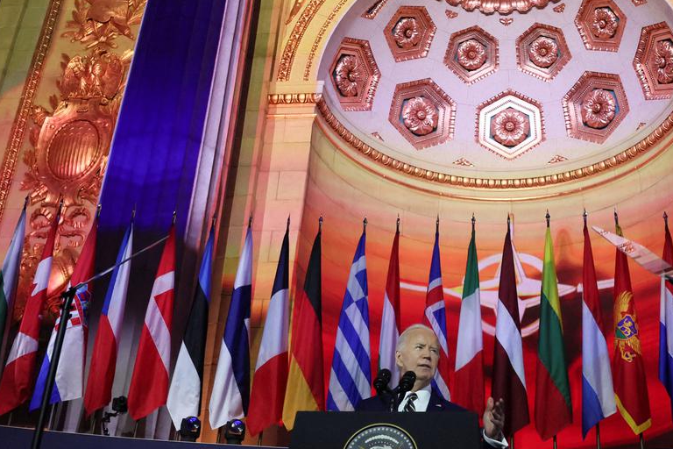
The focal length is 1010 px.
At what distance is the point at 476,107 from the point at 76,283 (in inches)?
274

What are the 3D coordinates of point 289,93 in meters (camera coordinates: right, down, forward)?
(-0.56, -1.58, 12.28)

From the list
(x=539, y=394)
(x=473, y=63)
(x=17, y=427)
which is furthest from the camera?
(x=473, y=63)

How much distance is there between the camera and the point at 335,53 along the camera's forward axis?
13.2 m

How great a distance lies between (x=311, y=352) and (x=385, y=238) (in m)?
3.80

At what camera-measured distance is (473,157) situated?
14.2 metres

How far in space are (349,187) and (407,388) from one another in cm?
833

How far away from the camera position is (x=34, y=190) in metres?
11.9

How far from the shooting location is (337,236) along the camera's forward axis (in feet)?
41.2

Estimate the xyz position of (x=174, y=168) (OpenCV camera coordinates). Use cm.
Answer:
(-159, -55, 1015)

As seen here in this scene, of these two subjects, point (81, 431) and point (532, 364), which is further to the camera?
point (532, 364)

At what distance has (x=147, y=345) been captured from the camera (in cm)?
886

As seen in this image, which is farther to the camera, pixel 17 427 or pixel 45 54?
pixel 45 54

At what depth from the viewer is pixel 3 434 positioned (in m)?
7.36

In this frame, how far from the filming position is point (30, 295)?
9.94 metres

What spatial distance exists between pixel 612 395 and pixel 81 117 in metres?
7.22

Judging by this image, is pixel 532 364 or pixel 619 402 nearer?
pixel 619 402

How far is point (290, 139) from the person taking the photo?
39.3 ft

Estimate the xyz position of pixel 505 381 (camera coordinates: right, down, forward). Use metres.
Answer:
(1.48, 1.37, 8.77)

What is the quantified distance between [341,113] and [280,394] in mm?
5194

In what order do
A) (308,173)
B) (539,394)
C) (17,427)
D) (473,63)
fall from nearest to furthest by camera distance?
(17,427), (539,394), (308,173), (473,63)

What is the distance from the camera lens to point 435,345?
5.30 metres

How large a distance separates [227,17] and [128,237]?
3.10 meters
